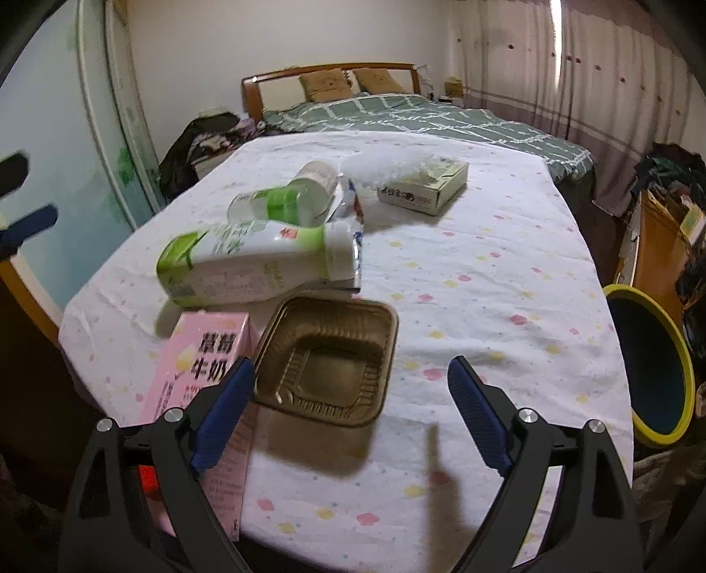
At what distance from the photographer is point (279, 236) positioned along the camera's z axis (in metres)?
0.177

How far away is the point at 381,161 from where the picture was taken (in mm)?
281

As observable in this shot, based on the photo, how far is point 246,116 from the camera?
73.52 inches

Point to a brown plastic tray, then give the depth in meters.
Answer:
[325, 360], 0.146 meters

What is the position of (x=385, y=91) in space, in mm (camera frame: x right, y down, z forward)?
(352, -1950, 2155)

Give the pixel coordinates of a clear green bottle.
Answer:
(282, 203)

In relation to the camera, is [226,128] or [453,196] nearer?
[453,196]

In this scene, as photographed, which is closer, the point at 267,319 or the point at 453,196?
the point at 267,319

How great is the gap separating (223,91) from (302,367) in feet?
8.368

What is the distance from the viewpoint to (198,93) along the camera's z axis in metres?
1.566

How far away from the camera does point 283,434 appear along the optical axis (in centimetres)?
13.0

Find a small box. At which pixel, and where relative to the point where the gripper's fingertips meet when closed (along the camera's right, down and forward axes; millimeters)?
[423, 188], offset (74, -138, 127)

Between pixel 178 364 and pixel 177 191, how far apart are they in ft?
7.052

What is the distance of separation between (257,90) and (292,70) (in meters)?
0.384

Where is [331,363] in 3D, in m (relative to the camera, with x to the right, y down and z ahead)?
(-0.010, 0.041, 0.144)

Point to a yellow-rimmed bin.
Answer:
(648, 369)

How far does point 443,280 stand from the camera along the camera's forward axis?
201 millimetres

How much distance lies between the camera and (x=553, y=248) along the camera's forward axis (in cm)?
22.1

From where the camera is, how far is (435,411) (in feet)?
0.435

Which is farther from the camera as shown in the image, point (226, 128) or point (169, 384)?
point (226, 128)

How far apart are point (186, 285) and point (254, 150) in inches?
18.24
